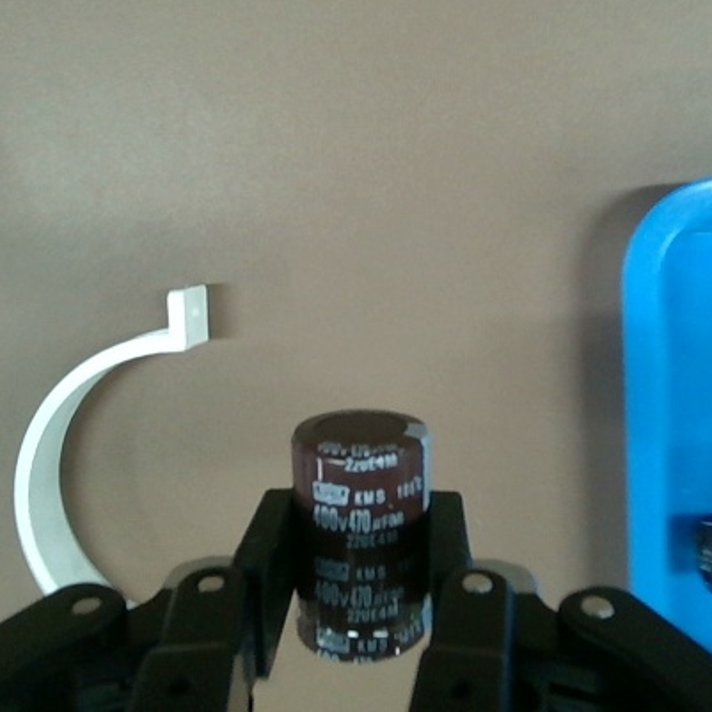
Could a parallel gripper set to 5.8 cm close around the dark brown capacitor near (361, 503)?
Yes.
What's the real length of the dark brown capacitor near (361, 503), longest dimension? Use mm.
50 mm.
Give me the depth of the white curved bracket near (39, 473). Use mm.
308 mm.
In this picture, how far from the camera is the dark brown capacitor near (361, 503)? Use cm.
13 cm.
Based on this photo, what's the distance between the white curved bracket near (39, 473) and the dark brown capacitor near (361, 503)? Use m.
0.24 m.
